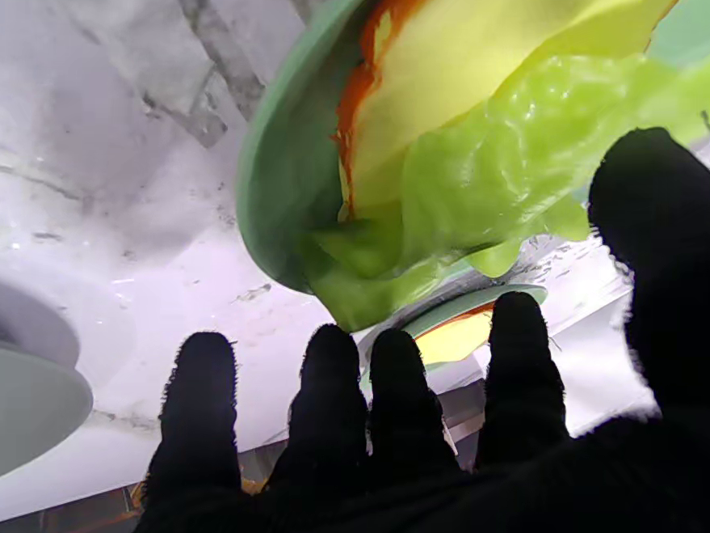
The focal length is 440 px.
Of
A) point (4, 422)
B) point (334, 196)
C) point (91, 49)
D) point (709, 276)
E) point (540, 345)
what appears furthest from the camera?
point (4, 422)

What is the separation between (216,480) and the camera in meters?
0.105

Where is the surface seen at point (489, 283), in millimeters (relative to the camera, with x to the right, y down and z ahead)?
(105, 13, 333)

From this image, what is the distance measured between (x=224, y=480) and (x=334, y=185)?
85 mm

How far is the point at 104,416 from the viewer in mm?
245

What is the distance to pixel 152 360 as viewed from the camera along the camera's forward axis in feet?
0.705

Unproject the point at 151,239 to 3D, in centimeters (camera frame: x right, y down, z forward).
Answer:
(-6.4, -0.9, 14.7)

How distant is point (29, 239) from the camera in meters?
0.127

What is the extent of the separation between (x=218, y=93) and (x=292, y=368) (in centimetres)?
22.7

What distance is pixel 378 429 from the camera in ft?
0.378

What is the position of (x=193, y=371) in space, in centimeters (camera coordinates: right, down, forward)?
(-4.1, 2.7, 11.7)

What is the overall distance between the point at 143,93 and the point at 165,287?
0.281 ft

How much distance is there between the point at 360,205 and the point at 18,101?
0.084m

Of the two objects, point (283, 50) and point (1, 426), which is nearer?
point (283, 50)

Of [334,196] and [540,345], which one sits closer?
[540,345]

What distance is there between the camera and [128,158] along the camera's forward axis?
0.384ft

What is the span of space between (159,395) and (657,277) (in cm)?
25.6

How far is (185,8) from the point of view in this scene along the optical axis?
92 mm

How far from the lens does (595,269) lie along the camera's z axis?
17.87 inches

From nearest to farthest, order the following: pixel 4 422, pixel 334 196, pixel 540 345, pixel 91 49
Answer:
pixel 91 49 < pixel 540 345 < pixel 334 196 < pixel 4 422

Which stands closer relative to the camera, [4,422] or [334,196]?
[334,196]

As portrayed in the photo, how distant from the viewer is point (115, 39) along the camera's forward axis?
3.61 inches

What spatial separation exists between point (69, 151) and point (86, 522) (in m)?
0.440
